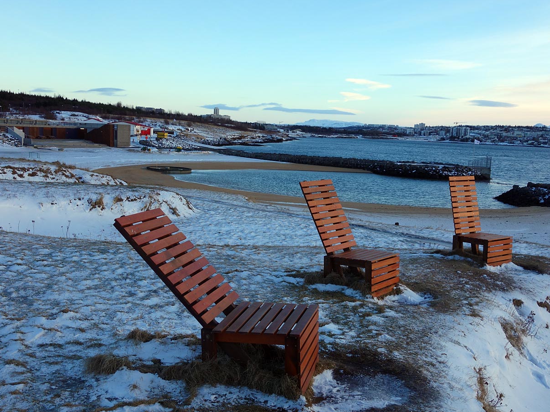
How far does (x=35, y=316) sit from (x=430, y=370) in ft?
13.1

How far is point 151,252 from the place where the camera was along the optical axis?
3714 mm

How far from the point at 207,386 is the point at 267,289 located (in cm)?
282

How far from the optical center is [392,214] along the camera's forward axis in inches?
805

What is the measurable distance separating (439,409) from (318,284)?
10.6 ft

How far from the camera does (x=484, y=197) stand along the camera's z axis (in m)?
32.8

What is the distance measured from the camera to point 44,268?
21.3 ft

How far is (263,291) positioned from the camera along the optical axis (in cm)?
630

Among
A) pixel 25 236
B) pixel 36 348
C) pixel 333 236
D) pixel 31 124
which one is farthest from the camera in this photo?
pixel 31 124

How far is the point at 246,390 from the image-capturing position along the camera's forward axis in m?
3.62

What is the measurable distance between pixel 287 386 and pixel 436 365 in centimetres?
162

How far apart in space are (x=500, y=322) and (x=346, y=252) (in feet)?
7.38

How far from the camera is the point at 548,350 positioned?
5930 millimetres

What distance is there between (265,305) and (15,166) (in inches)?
607

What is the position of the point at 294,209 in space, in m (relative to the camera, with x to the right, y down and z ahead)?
(0.79, 0.14, 18.23)

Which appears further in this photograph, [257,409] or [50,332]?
[50,332]

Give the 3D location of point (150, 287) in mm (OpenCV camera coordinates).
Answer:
(-1677, 1098, 6141)

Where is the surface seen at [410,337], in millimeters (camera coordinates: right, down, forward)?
(1443, 1396, 4883)

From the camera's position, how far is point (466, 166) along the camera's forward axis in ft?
182

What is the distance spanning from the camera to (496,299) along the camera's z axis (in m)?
6.72

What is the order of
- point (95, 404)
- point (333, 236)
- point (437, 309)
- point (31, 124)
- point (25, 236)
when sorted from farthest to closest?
point (31, 124) → point (25, 236) → point (333, 236) → point (437, 309) → point (95, 404)

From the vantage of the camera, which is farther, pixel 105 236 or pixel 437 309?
pixel 105 236

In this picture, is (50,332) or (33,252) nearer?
(50,332)
